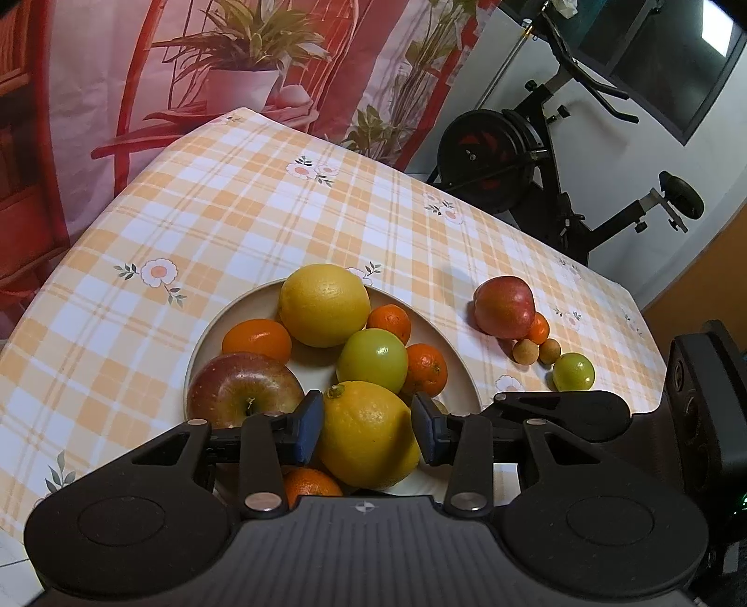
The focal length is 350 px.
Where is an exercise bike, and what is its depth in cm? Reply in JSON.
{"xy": [491, 152], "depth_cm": 127.1}
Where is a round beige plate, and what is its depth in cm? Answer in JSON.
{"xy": [312, 365], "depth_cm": 23.2}
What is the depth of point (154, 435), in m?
0.166
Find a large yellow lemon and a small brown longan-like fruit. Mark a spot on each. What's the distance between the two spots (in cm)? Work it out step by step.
Large yellow lemon: pixel (325, 304), depth: about 20.8 cm
Small brown longan-like fruit: pixel (525, 353), depth: about 31.2 cm
Offset in the image plane: about 18.4 cm
Depth offset = 31.2 - 20.8 = 10.4 cm
Total distance = sqrt(offset in the image plane^2 + depth offset^2) = sqrt(18.4^2 + 10.4^2) = 21.1 cm
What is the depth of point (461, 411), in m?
0.242
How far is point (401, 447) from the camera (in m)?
0.149
